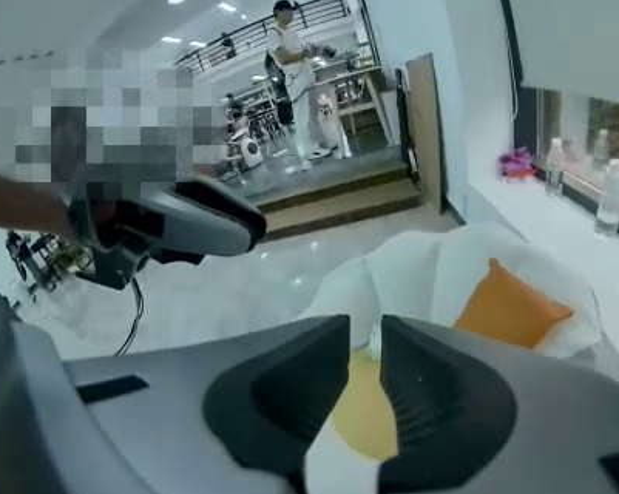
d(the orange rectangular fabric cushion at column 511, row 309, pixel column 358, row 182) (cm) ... 172
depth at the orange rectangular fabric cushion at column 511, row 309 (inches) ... 14
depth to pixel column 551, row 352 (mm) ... 308
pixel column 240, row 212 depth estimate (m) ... 0.21
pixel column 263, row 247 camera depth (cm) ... 210
